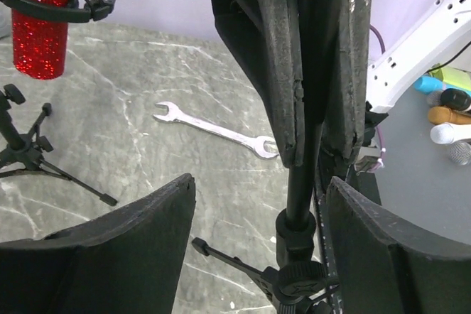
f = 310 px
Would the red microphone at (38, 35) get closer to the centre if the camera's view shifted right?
no
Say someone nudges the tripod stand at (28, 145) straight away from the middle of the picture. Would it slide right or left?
left
